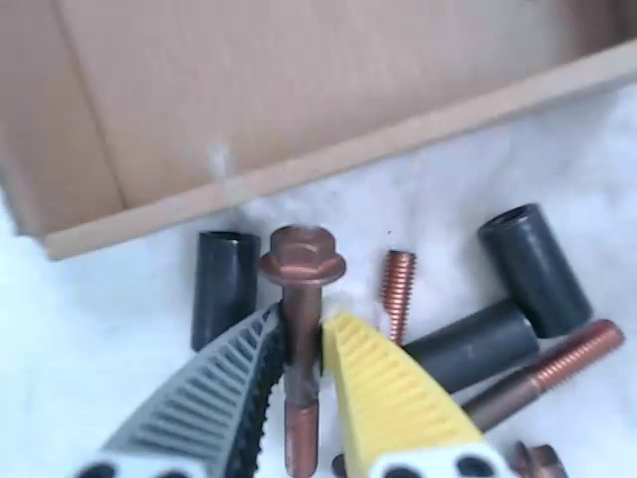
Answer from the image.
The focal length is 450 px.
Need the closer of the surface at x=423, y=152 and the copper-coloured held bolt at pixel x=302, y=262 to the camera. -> copper-coloured held bolt at pixel x=302, y=262
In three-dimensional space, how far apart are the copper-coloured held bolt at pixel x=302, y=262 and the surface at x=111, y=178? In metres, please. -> 0.067
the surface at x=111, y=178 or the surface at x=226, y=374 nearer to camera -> surface at x=226, y=374
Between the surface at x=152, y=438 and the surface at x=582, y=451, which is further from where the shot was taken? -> surface at x=582, y=451
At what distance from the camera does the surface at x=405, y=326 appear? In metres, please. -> 0.141
